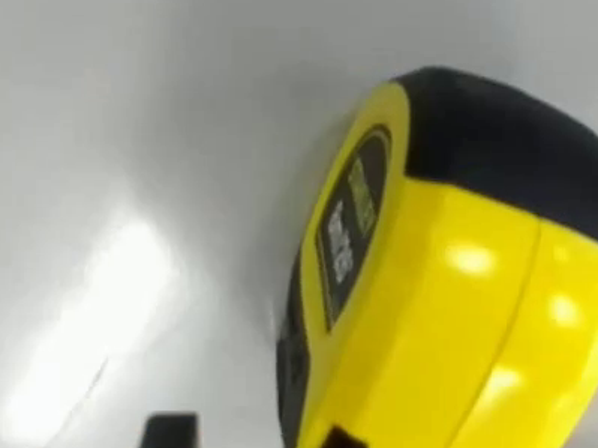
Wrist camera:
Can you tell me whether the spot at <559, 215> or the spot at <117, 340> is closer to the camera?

The spot at <559, 215>.

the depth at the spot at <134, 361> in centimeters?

Approximately 25.7 cm.

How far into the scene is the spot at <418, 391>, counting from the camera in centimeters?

Approximately 17.8 cm.

